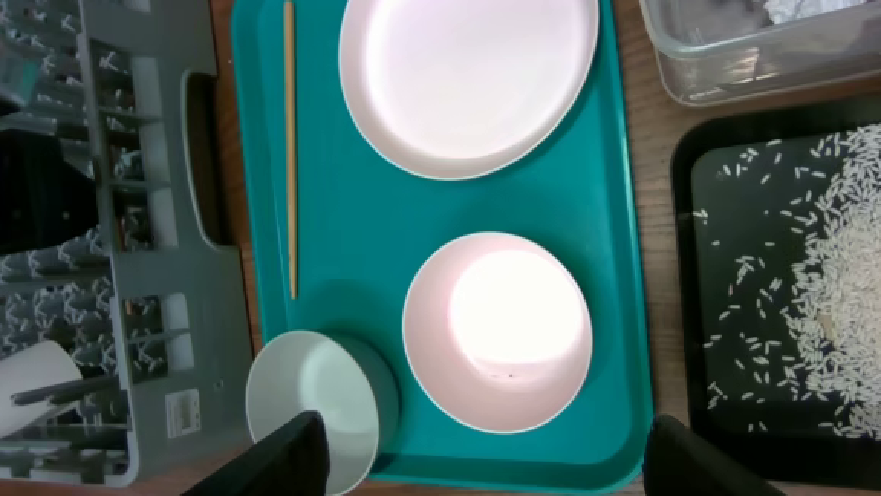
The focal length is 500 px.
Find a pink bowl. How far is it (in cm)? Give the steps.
Pixel: (496, 329)
Edges: (497, 233), (497, 434)
Span in pixels = 434 − 233 = 201 px
Physical span ≈ 12.3 cm
Depth = focal length × physical span / span in pixels = 500 × 12.3 / 201 = 30.6 cm
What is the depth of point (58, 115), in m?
0.48
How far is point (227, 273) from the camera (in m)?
0.42
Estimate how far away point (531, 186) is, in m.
0.33
